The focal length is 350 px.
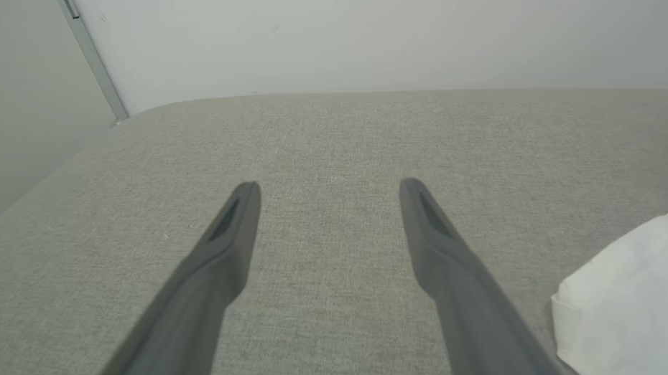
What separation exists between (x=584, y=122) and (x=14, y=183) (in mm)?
724

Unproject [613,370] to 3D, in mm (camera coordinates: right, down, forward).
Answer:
(124, 82, 152)

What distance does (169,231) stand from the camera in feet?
0.826

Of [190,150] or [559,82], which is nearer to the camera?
[190,150]

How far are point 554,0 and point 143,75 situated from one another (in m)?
0.699

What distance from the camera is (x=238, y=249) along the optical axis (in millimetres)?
85

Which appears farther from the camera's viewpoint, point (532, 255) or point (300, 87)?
point (300, 87)

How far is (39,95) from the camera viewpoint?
53.8 cm

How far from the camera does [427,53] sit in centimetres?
54.4

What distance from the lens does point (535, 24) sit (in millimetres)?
490

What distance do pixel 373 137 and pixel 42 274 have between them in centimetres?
26.7

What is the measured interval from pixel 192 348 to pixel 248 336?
129 mm

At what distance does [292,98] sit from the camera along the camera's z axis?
1.473 ft

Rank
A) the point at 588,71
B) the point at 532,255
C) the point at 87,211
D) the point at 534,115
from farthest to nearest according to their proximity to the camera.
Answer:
the point at 588,71, the point at 534,115, the point at 87,211, the point at 532,255

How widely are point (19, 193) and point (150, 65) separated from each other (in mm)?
290

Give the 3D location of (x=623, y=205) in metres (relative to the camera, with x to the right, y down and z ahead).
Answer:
(0.189, 0.012, 0.219)

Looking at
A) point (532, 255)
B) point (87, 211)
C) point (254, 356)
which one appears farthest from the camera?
point (87, 211)

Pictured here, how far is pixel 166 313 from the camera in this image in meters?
0.067

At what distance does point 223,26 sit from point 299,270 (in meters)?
0.506

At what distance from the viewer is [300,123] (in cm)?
36.4

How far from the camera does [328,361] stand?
172mm

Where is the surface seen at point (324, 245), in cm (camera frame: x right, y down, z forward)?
(-0.6, 3.6, 22.4)

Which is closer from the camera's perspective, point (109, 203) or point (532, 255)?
point (532, 255)
